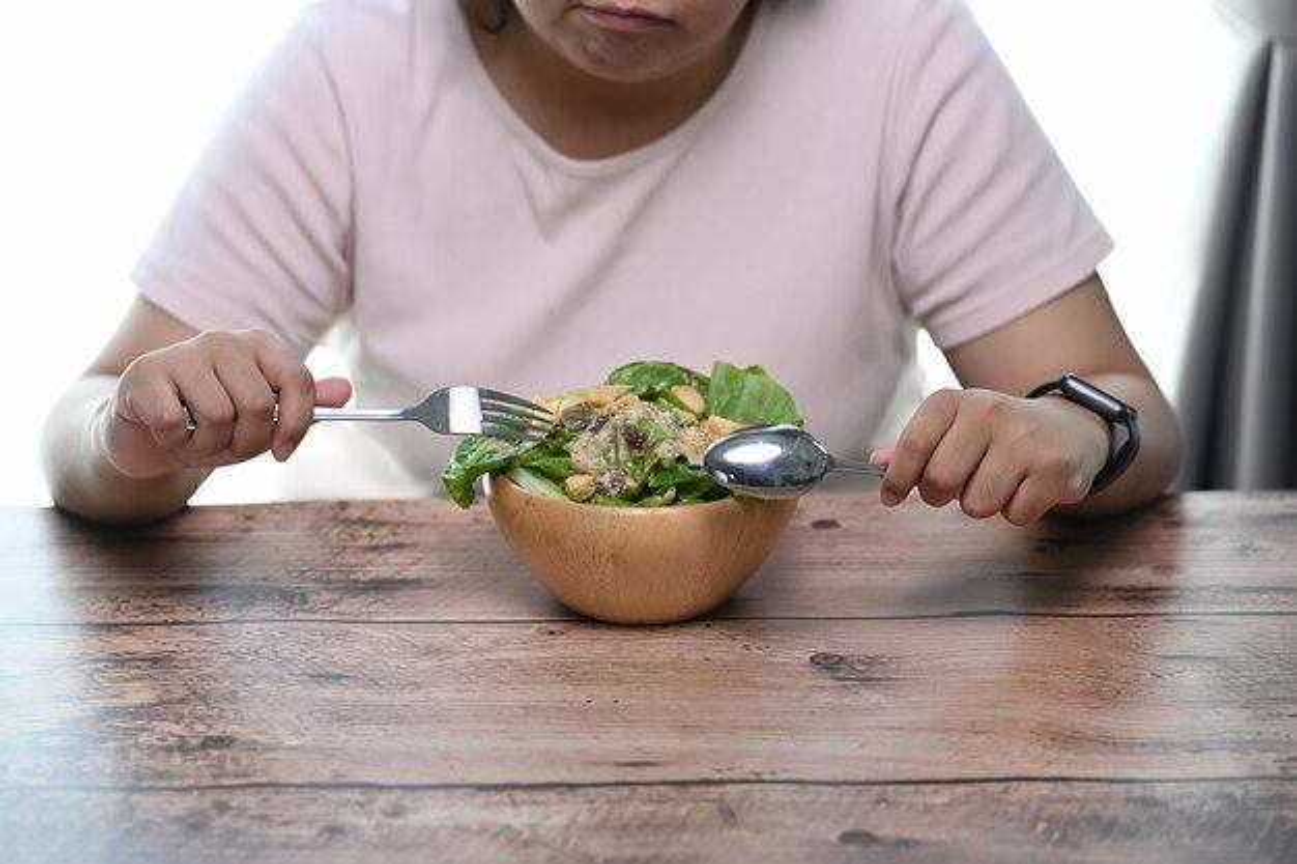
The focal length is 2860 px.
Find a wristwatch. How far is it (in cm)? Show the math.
Position in the image: (1111, 419)
Opposite edges: (1068, 373), (1130, 465)
Apparent span = sqrt((1130 - 1068)^2 + (465 - 373)^2) = 111 px
Real span: about 6.1 cm
Depth = focal length * real span / apparent span = 2860 * 6.1 / 111 = 157.2 cm
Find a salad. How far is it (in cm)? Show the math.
Position in the image: (628, 436)
Opposite edges: (442, 481), (790, 398)
Apparent span = sqrt((790 - 442)^2 + (481 - 398)^2) = 358 px
Real span: about 18.5 cm
Depth = focal length * real span / apparent span = 2860 * 18.5 / 358 = 147.8 cm
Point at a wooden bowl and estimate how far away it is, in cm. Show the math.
Position in the image: (639, 552)
Opposite edges: (510, 545), (765, 556)
Apparent span = sqrt((765 - 510)^2 + (556 - 545)^2) = 255 px
Real span: about 13.0 cm
Depth = focal length * real span / apparent span = 2860 * 13.0 / 255 = 145.8 cm
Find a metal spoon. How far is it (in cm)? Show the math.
Position in the image: (775, 461)
Opposite edges: (703, 458), (885, 467)
Apparent span = sqrt((885 - 703)^2 + (467 - 458)^2) = 182 px
Real span: about 9.2 cm
Depth = focal length * real span / apparent span = 2860 * 9.2 / 182 = 144.6 cm
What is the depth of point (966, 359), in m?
1.82
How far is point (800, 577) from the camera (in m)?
1.57
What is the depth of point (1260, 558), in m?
1.60
